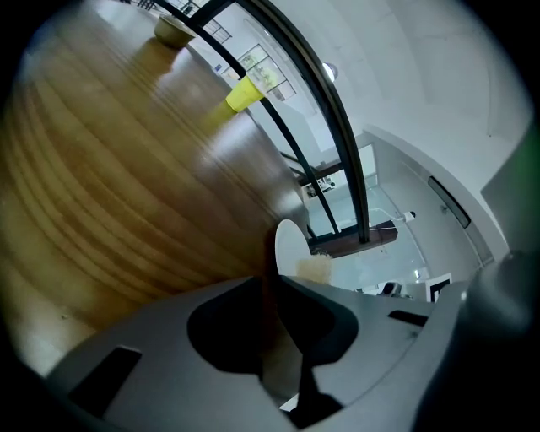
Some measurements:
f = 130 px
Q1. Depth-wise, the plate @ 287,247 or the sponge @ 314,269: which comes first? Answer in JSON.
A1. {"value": "sponge"}

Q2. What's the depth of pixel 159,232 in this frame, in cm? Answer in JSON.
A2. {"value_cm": 7.1}

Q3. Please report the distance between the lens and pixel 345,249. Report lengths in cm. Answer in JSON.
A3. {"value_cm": 108.1}

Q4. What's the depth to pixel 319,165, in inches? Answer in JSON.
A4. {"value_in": 84.5}

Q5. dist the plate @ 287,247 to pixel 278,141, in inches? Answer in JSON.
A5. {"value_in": 81.1}

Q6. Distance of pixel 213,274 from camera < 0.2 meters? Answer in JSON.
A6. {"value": true}

